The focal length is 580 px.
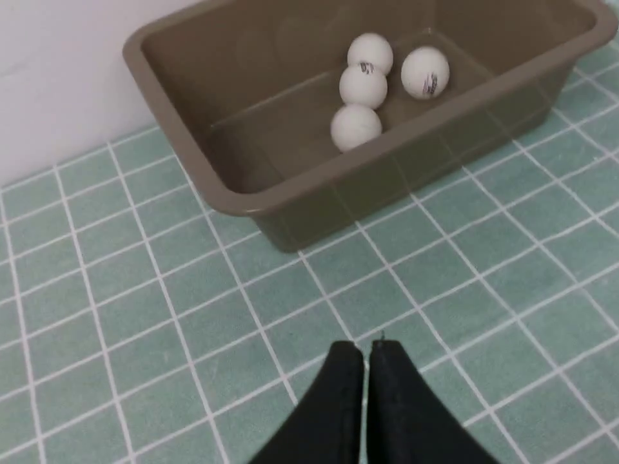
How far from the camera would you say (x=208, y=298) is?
40.4 cm

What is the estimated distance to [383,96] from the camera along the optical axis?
465mm

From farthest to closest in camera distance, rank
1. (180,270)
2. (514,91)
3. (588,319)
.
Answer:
1. (180,270)
2. (514,91)
3. (588,319)

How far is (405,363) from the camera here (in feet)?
0.334

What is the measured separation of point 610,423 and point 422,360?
107mm

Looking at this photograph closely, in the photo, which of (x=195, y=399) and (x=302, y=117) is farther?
(x=302, y=117)

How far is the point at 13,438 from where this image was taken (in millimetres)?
362

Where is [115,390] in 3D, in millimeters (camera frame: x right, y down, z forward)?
(-119, 98, 371)

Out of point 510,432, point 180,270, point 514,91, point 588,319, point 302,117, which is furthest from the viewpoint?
point 302,117

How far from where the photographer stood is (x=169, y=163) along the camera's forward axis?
0.496 metres

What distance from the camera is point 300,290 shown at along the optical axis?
1.294 ft

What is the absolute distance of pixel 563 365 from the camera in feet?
1.080

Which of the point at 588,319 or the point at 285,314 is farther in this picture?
the point at 285,314

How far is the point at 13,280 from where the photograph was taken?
443mm

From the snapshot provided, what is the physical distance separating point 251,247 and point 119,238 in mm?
104

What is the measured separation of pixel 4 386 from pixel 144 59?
23.9 cm

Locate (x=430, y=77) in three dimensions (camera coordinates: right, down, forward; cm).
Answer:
(9.6, -12.3, 45.9)

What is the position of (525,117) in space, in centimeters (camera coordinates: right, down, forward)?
(15.6, -8.3, 41.2)

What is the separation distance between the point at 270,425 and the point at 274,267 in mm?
113

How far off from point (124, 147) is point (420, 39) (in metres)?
0.282

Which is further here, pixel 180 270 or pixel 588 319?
pixel 180 270

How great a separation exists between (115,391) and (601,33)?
38.3 centimetres

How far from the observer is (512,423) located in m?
0.314
